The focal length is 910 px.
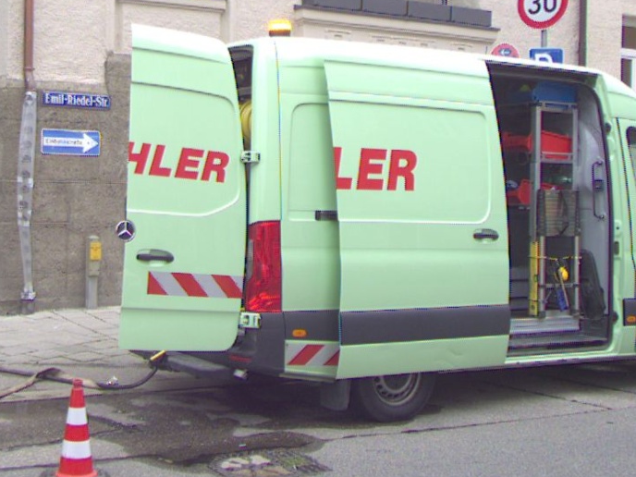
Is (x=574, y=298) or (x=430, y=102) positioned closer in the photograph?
(x=430, y=102)

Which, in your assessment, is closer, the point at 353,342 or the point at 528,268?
the point at 353,342

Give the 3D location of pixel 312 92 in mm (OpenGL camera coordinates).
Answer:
(-44, 951, -6273)

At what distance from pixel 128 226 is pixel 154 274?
367 millimetres

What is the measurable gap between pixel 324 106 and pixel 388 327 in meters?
1.48

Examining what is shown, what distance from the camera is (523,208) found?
790cm

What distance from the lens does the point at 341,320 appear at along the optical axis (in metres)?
6.20

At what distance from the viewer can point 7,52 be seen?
10612 millimetres

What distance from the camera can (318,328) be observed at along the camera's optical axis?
6207mm

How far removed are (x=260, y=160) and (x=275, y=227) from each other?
1.44 ft

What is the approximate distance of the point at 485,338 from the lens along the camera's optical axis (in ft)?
22.8

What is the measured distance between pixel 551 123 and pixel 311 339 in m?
3.30

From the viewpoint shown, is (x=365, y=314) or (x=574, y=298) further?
(x=574, y=298)

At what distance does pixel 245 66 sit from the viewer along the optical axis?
5952 millimetres

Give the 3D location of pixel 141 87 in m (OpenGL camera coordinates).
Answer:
(-1.10, 0.91, -5.61)

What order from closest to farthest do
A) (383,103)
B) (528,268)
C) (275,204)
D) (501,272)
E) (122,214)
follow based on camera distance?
(122,214), (275,204), (383,103), (501,272), (528,268)

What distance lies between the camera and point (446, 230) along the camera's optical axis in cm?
669

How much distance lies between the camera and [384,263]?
6.34 m

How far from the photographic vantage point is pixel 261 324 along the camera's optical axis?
6.01 m

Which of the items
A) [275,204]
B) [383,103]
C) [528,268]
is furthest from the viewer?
[528,268]

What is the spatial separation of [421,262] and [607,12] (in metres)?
12.1

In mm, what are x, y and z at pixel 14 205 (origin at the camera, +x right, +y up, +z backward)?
(-3647, 368, -10580)

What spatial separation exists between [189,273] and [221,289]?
10.5 inches
